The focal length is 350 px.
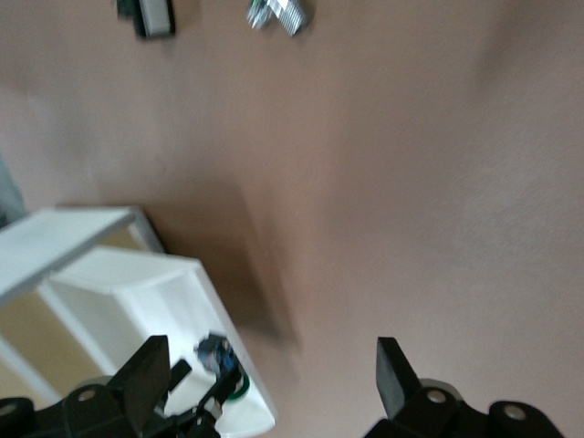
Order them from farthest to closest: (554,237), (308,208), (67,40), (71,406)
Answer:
(67,40)
(308,208)
(554,237)
(71,406)

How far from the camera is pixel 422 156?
259 mm

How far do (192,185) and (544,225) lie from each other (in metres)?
0.353

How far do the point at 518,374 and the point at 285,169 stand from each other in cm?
28.1

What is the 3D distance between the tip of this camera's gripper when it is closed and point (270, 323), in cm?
34.0

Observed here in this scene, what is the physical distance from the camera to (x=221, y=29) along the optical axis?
29.5 centimetres

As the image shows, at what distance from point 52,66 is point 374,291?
0.494m

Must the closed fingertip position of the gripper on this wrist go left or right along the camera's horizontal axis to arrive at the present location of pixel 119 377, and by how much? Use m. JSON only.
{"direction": "left", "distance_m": 0.049}

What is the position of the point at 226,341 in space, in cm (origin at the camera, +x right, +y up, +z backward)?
(-7.7, -13.4, -39.8)

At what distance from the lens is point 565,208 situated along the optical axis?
0.227m

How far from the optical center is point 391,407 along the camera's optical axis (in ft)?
0.412

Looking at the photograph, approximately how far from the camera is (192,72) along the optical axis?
33.7 cm

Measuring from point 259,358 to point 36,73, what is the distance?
1.738 ft

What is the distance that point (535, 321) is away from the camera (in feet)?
0.912

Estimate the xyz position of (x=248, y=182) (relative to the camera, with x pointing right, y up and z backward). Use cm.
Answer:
(-4.9, 4.3, -37.3)

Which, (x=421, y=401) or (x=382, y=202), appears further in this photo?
(x=382, y=202)

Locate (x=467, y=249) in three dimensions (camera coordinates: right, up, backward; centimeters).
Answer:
(13.6, -2.1, -27.8)

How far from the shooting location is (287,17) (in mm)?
245

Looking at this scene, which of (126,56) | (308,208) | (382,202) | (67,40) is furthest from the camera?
(67,40)

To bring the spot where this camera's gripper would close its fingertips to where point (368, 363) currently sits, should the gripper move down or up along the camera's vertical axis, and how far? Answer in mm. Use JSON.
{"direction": "down", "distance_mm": 106}

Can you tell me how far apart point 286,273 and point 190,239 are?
161 mm

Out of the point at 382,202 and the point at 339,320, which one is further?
the point at 339,320

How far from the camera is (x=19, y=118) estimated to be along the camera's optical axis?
0.592 meters

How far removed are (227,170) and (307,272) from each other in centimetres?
14.3

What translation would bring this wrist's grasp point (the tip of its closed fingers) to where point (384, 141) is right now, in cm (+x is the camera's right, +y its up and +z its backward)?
(7.9, 12.4, -10.5)

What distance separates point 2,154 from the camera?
2.389 ft

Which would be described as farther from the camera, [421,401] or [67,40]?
[67,40]
